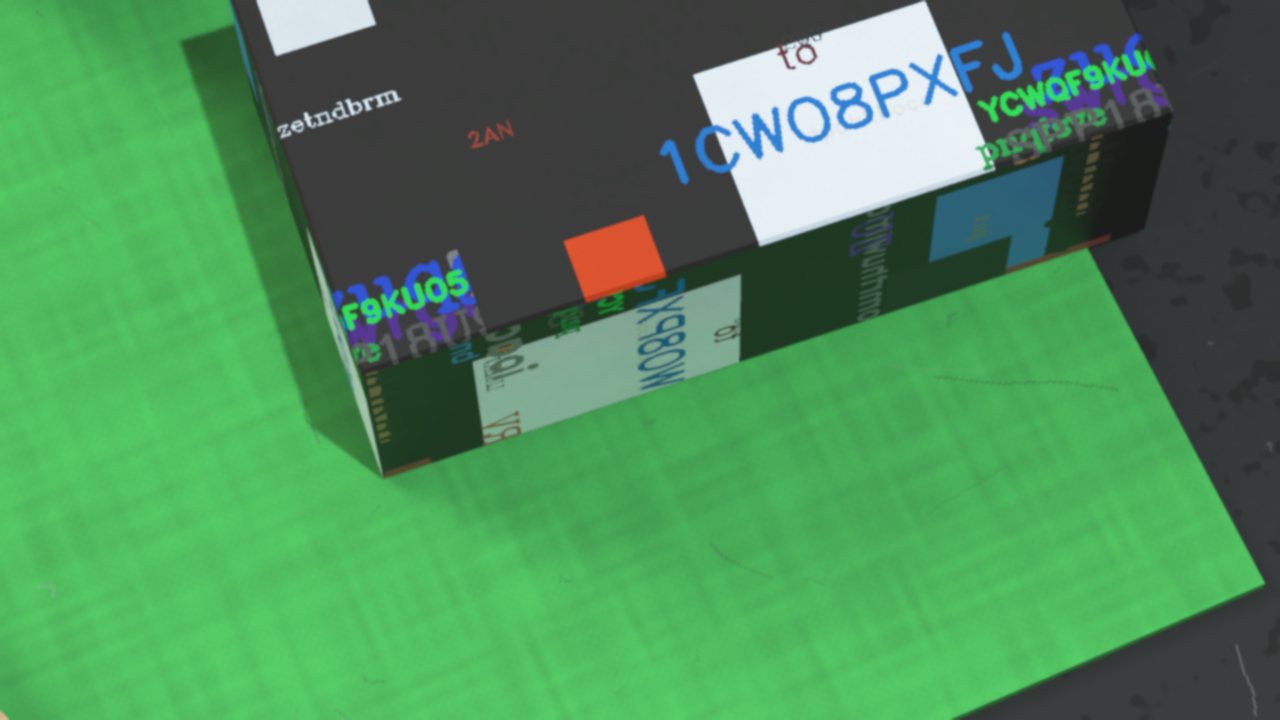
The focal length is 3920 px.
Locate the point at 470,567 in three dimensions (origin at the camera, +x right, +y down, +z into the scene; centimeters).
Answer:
(-3.4, 4.2, 78.8)

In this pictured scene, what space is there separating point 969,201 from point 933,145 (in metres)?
0.016

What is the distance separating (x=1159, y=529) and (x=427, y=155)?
166mm

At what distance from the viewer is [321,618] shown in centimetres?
78.4

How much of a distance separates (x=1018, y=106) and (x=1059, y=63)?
1.2cm

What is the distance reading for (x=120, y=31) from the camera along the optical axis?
2.740 ft

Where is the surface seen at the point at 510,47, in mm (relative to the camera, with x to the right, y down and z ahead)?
(-25, -61, 768)

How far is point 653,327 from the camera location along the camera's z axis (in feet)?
2.528

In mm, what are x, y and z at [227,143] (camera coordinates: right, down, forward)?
(-87, -45, 825)

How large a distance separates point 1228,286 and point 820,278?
0.093 meters

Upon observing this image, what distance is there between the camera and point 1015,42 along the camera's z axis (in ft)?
2.515

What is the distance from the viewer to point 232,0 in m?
0.774

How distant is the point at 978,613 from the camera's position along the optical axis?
783 millimetres

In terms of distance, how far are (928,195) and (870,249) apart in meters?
0.021

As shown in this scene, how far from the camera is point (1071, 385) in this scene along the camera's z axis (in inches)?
31.53

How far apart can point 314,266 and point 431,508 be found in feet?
0.178

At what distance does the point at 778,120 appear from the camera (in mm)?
761

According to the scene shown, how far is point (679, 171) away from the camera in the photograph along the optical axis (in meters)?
0.757
